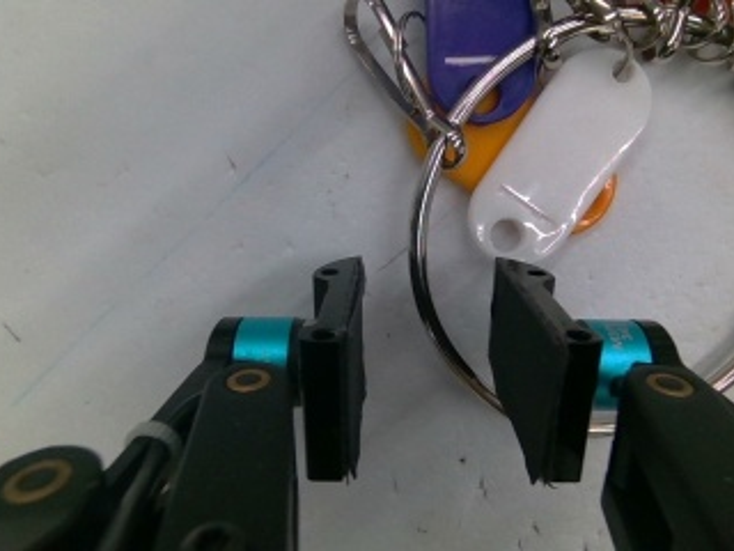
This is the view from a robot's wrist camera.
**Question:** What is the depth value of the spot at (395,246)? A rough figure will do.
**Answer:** 11 centimeters

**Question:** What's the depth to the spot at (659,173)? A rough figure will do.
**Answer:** 11 centimeters

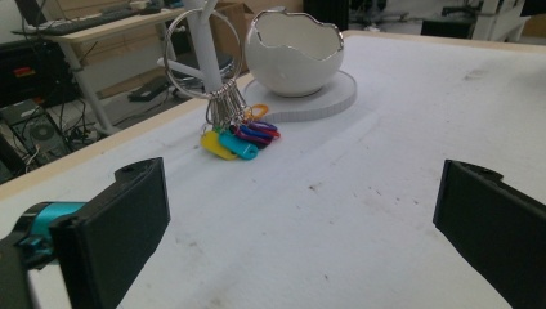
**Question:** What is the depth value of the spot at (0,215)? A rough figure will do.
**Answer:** 27 centimeters

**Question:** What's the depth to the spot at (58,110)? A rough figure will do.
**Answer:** 222 centimeters

